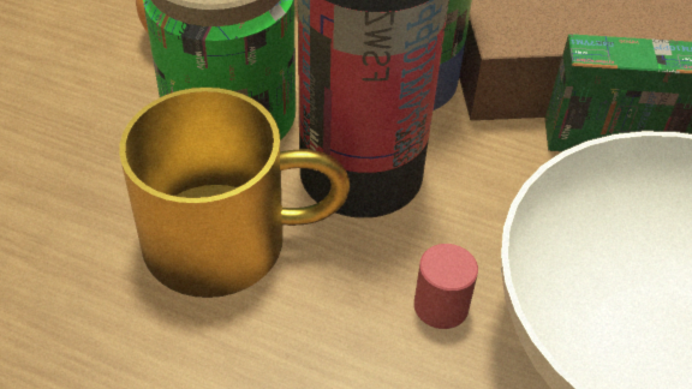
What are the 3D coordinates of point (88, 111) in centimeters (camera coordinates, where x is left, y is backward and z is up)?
(16.9, -57.5, 5.5)

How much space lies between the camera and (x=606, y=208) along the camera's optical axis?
1.627ft

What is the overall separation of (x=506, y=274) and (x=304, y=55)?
14.9 cm

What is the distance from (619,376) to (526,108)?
0.188 m

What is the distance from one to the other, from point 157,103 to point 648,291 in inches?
11.09

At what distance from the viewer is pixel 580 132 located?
54.8 cm

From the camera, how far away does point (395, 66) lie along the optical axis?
17.19 inches

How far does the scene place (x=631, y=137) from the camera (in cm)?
47.7

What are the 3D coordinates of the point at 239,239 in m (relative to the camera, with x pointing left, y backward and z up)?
(0.054, -0.453, -0.023)

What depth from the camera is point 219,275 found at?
18.45 inches

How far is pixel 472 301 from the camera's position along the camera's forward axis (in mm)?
487

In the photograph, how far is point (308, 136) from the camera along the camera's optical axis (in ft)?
1.627

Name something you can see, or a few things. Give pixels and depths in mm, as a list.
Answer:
- cylinder [445,286]: 448 mm
- box [633,88]: 519 mm
- jar [224,17]: 465 mm
- mug [210,162]: 516 mm

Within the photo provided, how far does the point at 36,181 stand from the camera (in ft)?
1.749
